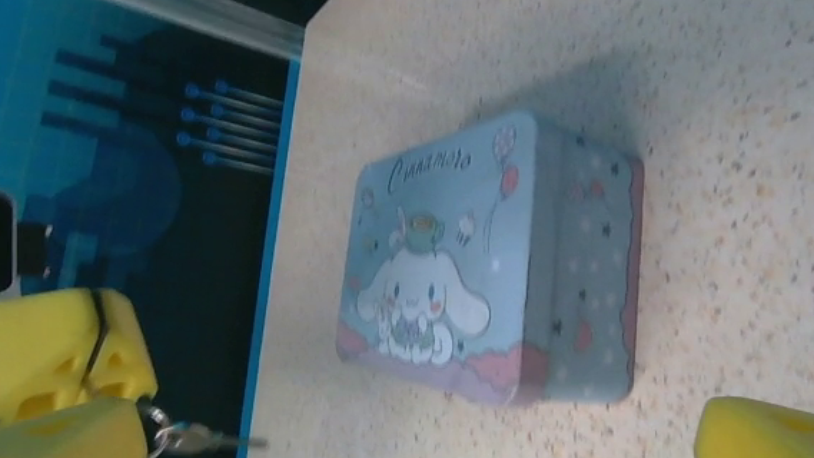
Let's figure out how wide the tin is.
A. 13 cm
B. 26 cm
A
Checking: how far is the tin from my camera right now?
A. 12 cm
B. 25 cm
B
